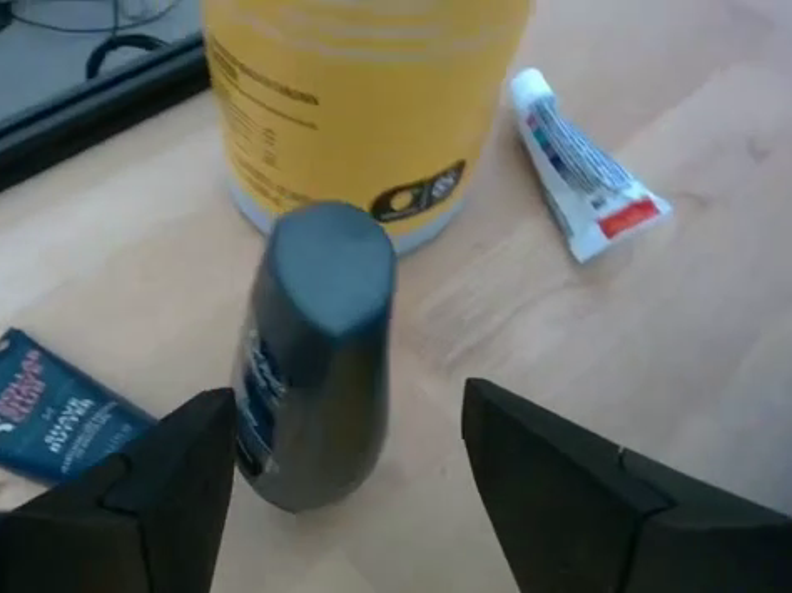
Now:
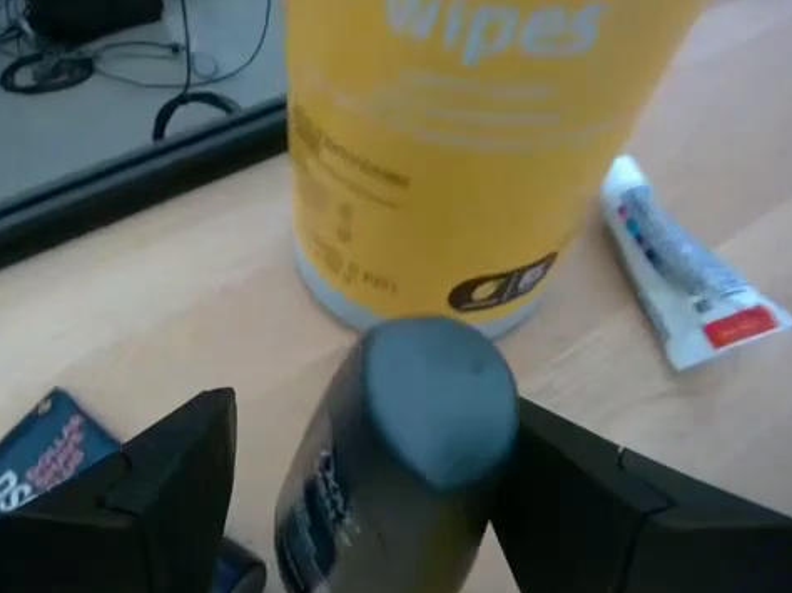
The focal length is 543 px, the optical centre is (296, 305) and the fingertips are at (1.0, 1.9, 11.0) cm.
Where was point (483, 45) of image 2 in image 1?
out of view
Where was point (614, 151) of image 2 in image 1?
[509, 56]
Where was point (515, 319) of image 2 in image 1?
[436, 228]
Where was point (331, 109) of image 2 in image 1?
[241, 36]
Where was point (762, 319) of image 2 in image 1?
[645, 209]
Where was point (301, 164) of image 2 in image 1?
[223, 94]
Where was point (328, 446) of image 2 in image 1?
[254, 326]
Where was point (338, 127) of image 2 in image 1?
[251, 54]
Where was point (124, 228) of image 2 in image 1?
[63, 172]
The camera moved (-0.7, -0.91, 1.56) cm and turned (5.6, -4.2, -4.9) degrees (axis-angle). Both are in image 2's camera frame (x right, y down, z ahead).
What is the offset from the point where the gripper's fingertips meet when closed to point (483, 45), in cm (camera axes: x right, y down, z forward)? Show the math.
Match in image 1: out of view, so can't triangulate
Depth ~ 11.1 cm
Right of the camera = (x - centre x) * depth / focal length = (483 - 296) * 11.1 / 543 = 3.8 cm
Down from the camera = (y - centre y) * depth / focal length = (45 - 305) * 11.1 / 543 = -5.3 cm
From the fingertips = (right, down, depth) - fingertips = (3.8, -5.3, 11.1) - (1.0, 1.9, 11.0) = (2.8, -7.2, 0.1) cm
Would the fingertips close on that exact spot? no
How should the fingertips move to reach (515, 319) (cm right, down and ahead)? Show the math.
Match in image 1: (436, 228)
Lens distortion: small
Without the rotation = (436, 228) rotated by (-5.6, 4.2, 4.9) degrees = (482, 295)
Disparity in x = 482 - 515 = -33 px
Pixels from centre = 482 - 296 = 186 px
Depth = (focal length * move right - pixels from centre * move ahead) / disparity = (543 * (-0.7) - 186 * 1.56) / (-33) = (-380.1 - 290.16) / (-33) = -670.26 / (-33) = 20.3 cm
Right of the camera = (x - centre x) * depth / focal length = (515 - 296) * 20.3 / 543 = 8.2 cm
Down from the camera = (y - centre y) * depth / focal length = (319 - 305) * 20.3 / 543 = 0.5 cm
From the fingertips = (right, down, depth) - fingertips = (8.2, 0.5, 20.3) - (1.0, 1.9, 11.0) = (7.2, -1.4, 9.3) cm
Would the fingertips close on that exact spot? no
